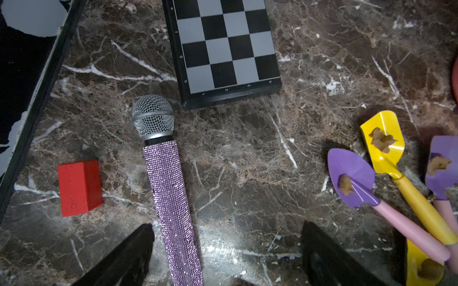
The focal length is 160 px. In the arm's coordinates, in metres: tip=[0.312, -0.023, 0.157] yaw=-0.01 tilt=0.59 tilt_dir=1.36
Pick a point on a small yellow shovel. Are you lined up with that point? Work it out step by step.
Small yellow shovel: at (377, 137)
Where the gripper would land: (212, 186)
Error right in the picture ≈ 0.263 m
Error up in the picture ≈ 0.069 m
Picture right, in the arm's axes = (cos(yaw), sin(yaw)) = (cos(-0.01), sin(-0.01)) = (1.000, -0.010)
Picture up, in the arm's axes = (-sin(yaw), cos(yaw)) = (0.010, 1.000)
Move = error right · picture right + error up · picture up = 0.263 · (1.000, -0.010) + 0.069 · (0.010, 1.000) = (0.264, 0.066) m
New position = tip + move = (0.312, -0.023) + (0.264, 0.066) = (0.576, 0.043) m
Distance to move = √(0.264² + 0.066²) = 0.272 m
Lined up (within 0.02 m)? 0.272 ≥ 0.02, so no
